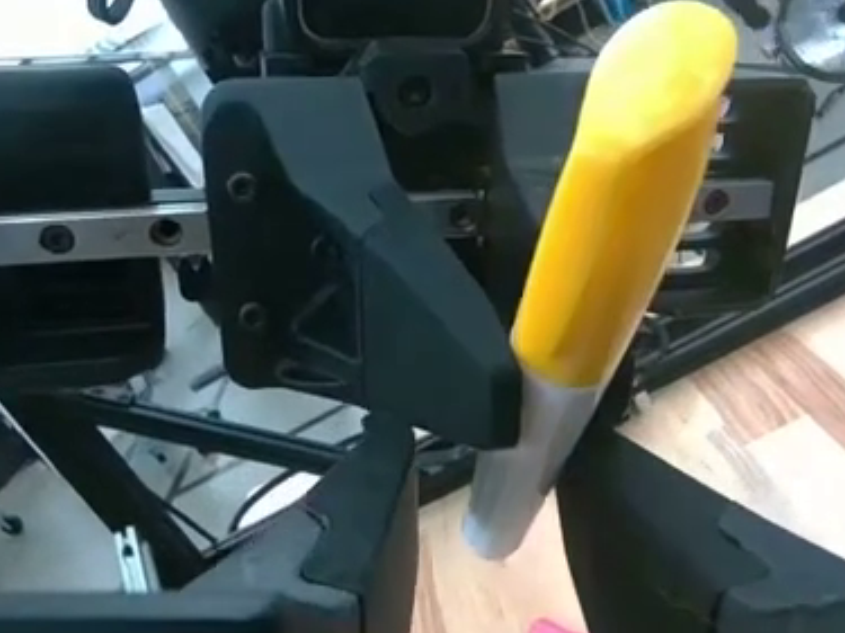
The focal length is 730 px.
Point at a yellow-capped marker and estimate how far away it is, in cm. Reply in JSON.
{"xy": [632, 174], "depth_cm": 5.5}
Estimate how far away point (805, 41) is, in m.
3.059
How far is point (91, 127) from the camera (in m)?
0.139
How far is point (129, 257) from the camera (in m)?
0.149
